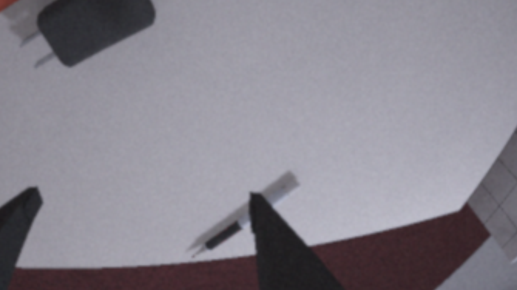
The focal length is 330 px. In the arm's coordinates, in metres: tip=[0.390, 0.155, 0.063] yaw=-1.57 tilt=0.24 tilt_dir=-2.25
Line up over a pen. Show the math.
Pen: pixel (244, 219)
Spot straight below the gripper: (136, 120)
Gap right in the picture ≈ 0.067 m
Gap up in the picture ≈ -0.100 m
Picture right, in the arm's axes = (cos(yaw), sin(yaw)) = (cos(-1.57), sin(-1.57)) = (0.001, -1.000)
Picture up, in the arm's axes = (-sin(yaw), cos(yaw)) = (1.000, 0.001)
Move = gap right × picture right + gap up × picture up = 0.067 × (0.001, -1.000) + (-0.100) × (1.000, 0.001) = (-0.100, -0.067) m
Target = tip + move = (0.390, 0.155) + (-0.100, -0.067) = (0.290, 0.088) m
Distance to move = √((-0.100)² + (-0.067)²) = 0.120 m
Lined up before the move (within 0.02 m)? 0.120 ≥ 0.02, so no
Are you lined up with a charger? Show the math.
Charger: pixel (94, 16)
Spot straight below the gripper: (136, 120)
Gap right in the picture ≈ -0.009 m
Gap up in the picture ≈ 0.069 m
Picture right, in the arm's axes = (cos(yaw), sin(yaw)) = (cos(-1.57), sin(-1.57)) = (0.001, -1.000)
Picture up, in the arm's axes = (-sin(yaw), cos(yaw)) = (1.000, 0.001)
Move = gap right × picture right + gap up × picture up = -0.009 × (0.001, -1.000) + 0.069 × (1.000, 0.001) = (0.069, 0.009) m
Target = tip + move = (0.390, 0.155) + (0.069, 0.009) = (0.459, 0.164) m
Distance to move = √(0.069² + 0.009²) = 0.070 m
Lined up (within 0.02 m)? 0.070 ≥ 0.02, so no
